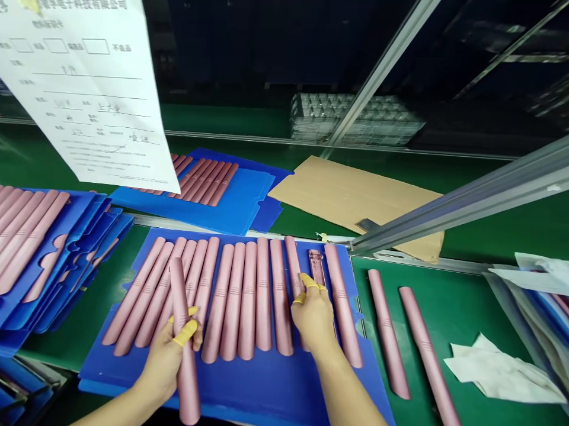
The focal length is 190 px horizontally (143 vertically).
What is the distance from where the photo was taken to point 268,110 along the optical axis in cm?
108.7

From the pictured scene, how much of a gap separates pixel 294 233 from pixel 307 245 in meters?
0.098

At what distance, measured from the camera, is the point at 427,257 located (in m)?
0.658

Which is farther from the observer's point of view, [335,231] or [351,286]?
[335,231]

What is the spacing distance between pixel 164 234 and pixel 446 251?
75.4cm

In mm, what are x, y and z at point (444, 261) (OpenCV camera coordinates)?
(392, 168, 656)

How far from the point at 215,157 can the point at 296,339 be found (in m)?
0.754

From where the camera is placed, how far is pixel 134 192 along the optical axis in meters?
0.528

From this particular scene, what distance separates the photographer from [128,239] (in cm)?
42.7

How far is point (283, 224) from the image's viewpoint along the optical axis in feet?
1.969

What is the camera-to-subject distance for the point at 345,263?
49.5cm

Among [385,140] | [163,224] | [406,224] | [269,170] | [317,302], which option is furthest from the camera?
[385,140]

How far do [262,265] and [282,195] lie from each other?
13.31 inches

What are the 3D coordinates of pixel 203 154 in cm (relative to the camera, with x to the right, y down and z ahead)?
(-32.8, -32.6, 71.4)

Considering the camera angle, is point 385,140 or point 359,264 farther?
point 385,140

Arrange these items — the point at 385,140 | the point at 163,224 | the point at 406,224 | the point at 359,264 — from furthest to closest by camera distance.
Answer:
the point at 385,140
the point at 359,264
the point at 163,224
the point at 406,224

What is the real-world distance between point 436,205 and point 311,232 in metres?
0.283

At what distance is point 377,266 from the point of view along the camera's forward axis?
0.591 m

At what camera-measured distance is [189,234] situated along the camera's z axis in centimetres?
43.2

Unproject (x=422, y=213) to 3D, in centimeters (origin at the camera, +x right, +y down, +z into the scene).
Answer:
(21.4, 0.0, 40.0)

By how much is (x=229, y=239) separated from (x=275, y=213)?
21.2cm

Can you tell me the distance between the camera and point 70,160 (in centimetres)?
15.5
